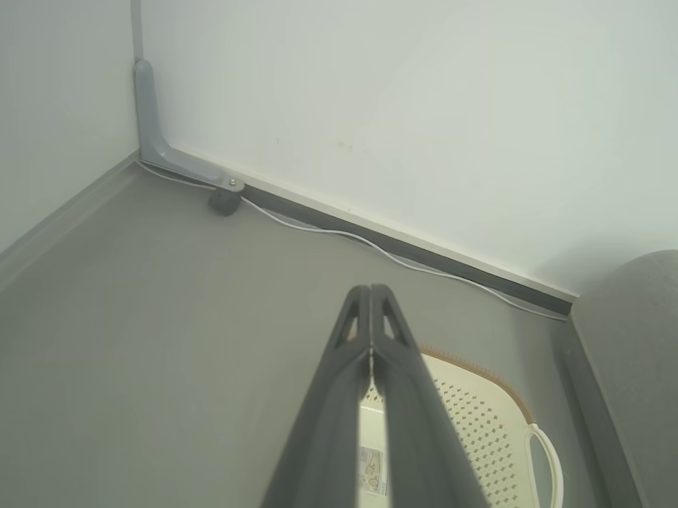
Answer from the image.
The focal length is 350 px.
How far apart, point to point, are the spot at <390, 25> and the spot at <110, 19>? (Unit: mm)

404

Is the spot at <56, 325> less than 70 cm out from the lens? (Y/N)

Y

